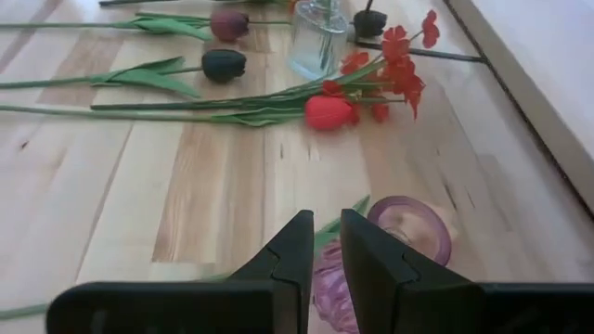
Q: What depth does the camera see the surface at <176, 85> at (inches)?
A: 11.9
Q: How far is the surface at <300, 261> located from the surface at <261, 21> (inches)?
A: 16.1
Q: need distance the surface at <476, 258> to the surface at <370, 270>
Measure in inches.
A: 9.0
